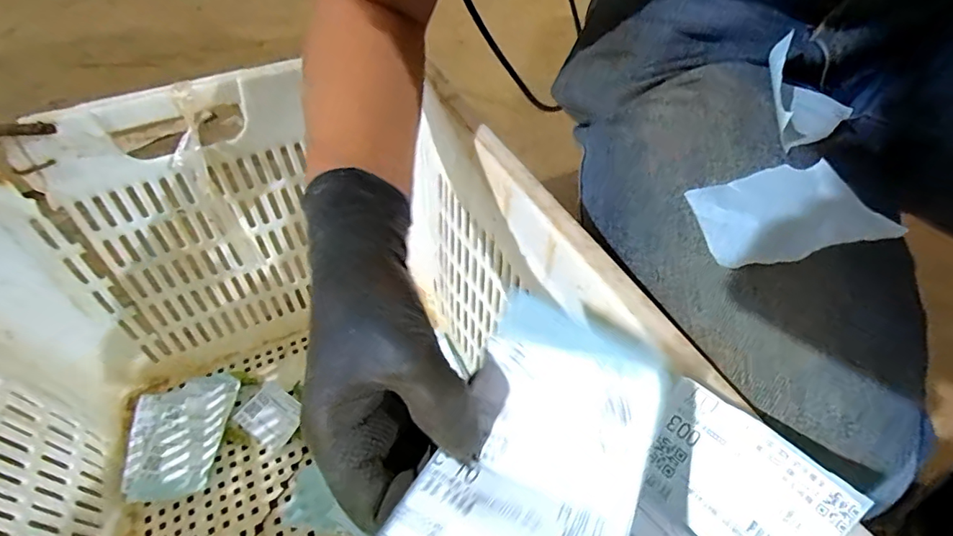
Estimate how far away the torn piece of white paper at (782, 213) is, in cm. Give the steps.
Edges: (717, 263), (897, 222)
Physical span: about 8.8 cm
Span in the image = sqrt((897 - 717)^2 + (263 - 222)^2) = 185 px
Focal length: about 510 px
Depth = focal length * physical span / span in the image = 510 * 8.8 / 185 = 24.3 cm
